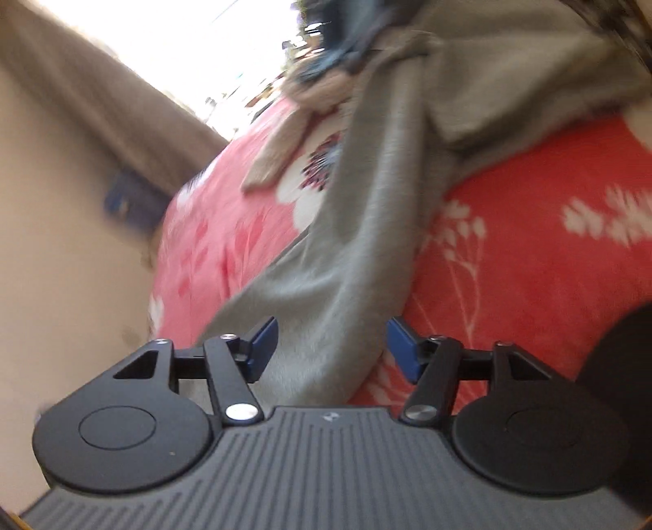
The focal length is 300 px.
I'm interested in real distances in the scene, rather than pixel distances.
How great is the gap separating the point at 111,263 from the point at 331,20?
1.67 meters

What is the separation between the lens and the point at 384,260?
200mm

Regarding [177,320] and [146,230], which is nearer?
[177,320]

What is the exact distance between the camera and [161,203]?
1601 mm

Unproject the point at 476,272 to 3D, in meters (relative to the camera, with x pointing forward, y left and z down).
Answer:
(0.193, -0.099, -0.003)

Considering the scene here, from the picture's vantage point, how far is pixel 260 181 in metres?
0.50

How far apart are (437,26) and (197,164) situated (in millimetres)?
1657

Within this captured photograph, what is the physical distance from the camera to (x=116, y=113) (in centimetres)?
118.2

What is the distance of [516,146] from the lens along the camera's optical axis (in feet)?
0.66

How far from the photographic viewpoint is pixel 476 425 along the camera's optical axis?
51 millimetres

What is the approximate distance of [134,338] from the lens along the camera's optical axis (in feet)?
4.14

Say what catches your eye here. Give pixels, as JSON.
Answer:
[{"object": "grey garment", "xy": [366, 228]}]

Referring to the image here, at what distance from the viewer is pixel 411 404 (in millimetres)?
61

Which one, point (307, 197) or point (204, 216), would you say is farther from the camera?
point (204, 216)

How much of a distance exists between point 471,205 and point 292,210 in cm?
24.7

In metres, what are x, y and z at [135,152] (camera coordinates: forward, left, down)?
(1.376, 1.141, -0.715)

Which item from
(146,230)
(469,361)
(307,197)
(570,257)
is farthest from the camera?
(146,230)

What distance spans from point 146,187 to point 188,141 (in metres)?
0.38
